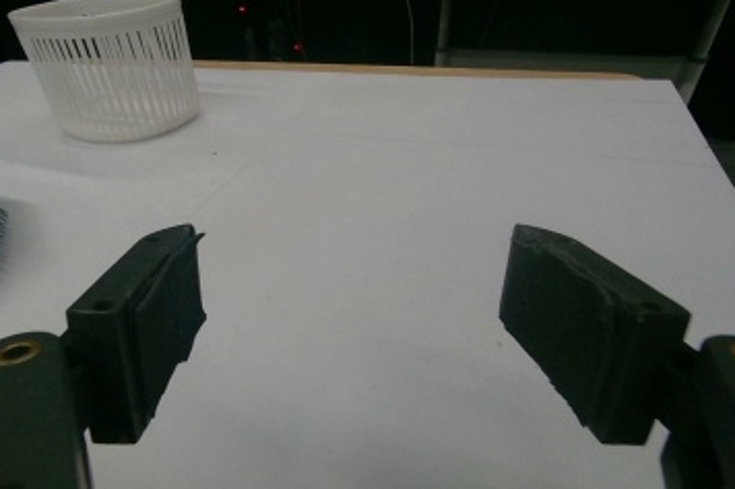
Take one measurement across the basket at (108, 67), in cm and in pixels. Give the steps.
True size: about 11.4 cm
Opposite edges: (40, 81), (188, 52)
Size in pixels = sqrt((188 - 40)^2 + (81 - 52)^2) = 151 px
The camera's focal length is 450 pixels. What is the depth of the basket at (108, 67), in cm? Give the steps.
Depth = focal length * true size / size in pixels = 450 * 11.4 / 151 = 34.0 cm
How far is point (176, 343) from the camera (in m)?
0.086
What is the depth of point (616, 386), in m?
0.071
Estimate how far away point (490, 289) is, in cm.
19.3
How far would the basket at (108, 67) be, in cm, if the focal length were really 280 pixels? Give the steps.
Depth = focal length * true size / size in pixels = 280 * 11.4 / 151 = 21.1 cm
